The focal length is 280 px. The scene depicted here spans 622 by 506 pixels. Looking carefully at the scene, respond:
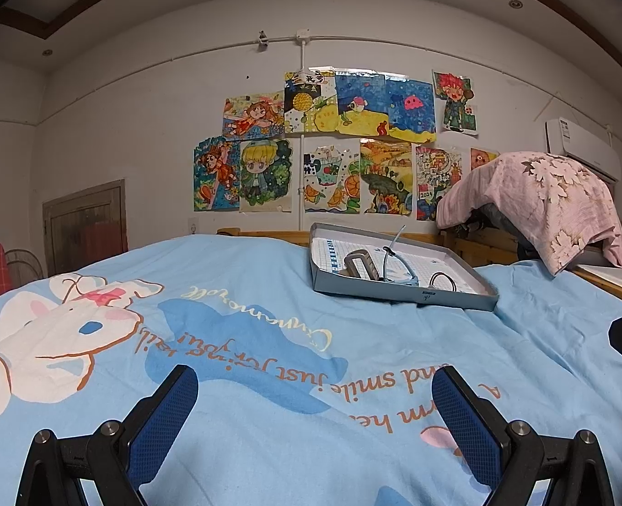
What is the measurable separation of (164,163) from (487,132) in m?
1.702

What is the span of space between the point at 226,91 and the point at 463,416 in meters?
1.533

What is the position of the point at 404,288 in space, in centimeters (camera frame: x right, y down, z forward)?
(14.4, 5.3, 41.4)

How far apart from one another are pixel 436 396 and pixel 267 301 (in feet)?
0.939

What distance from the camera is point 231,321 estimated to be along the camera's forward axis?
288mm

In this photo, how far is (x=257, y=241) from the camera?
19.91 inches

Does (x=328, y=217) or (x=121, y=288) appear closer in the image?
(x=121, y=288)

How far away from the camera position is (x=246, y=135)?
49.60 inches

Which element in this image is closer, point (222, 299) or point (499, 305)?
point (222, 299)

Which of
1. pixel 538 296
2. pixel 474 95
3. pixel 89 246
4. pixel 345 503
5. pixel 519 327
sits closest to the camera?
pixel 345 503

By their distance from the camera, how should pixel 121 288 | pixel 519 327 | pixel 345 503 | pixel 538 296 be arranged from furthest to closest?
pixel 538 296 → pixel 519 327 → pixel 121 288 → pixel 345 503

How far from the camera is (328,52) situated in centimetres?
118.0

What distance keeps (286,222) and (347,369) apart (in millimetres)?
1092

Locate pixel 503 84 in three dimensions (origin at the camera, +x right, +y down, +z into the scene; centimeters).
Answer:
(109.2, -103.5, 113.9)

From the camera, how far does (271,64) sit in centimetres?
120.1

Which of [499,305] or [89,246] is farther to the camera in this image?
[89,246]

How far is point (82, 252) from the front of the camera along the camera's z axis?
139.1 cm

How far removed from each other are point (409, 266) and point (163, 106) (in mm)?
1483

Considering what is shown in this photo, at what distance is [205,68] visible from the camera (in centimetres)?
120.9

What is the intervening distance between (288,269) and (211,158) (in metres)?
1.076

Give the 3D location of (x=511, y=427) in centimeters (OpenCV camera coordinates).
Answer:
(6.0, 4.9, 5.5)

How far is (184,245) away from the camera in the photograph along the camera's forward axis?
0.494 meters

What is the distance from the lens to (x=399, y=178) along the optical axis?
1262 millimetres
